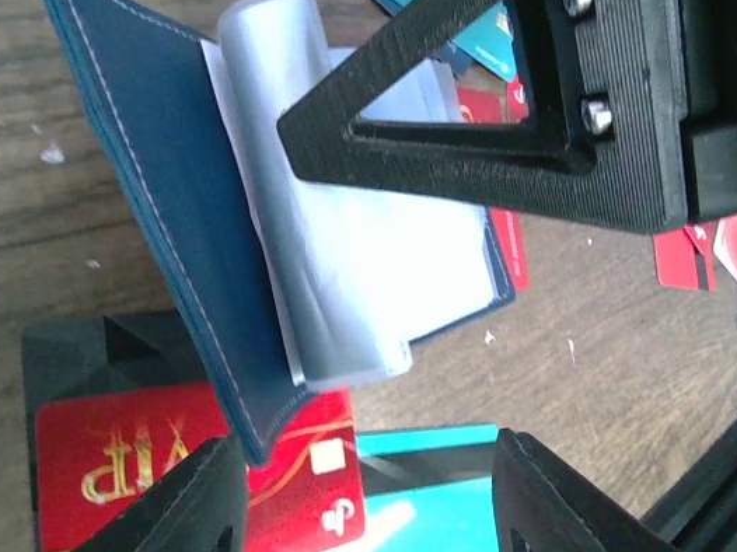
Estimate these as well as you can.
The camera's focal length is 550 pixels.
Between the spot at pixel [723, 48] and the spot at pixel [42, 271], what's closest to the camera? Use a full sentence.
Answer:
Comparing the spot at pixel [723, 48] with the spot at pixel [42, 271], the nearer to the camera is the spot at pixel [723, 48].
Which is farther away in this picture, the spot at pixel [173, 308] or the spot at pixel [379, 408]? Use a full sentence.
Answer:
In terms of distance to the camera, between the spot at pixel [173, 308] and the spot at pixel [379, 408] the larger belongs to the spot at pixel [379, 408].
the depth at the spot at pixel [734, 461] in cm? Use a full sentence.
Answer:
The distance from the camera to the spot at pixel [734, 461] is 29.0 centimeters.
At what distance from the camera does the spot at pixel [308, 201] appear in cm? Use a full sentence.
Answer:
The estimated depth of the spot at pixel [308, 201] from the camera is 12.6 centimeters.
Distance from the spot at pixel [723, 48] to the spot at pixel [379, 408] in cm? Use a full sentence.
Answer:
As the crow flies, the spot at pixel [379, 408] to the spot at pixel [723, 48] is 13.5 centimeters.
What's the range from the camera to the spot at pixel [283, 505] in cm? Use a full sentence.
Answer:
From the lens, the spot at pixel [283, 505] is about 15.7 centimeters away.
